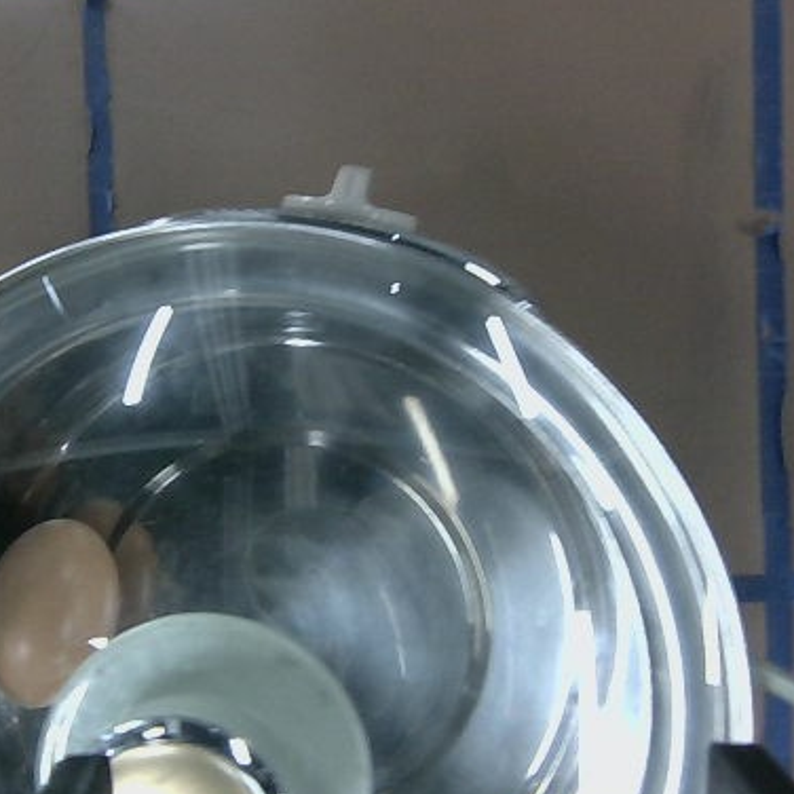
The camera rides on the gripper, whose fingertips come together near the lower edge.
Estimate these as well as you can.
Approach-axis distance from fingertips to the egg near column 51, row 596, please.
About 0.138 m

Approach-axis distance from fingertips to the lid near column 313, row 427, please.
About 0.157 m

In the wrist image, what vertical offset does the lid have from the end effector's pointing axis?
Up: 0.041 m

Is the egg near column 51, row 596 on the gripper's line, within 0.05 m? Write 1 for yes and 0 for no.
0

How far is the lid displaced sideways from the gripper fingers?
Left: 0.018 m

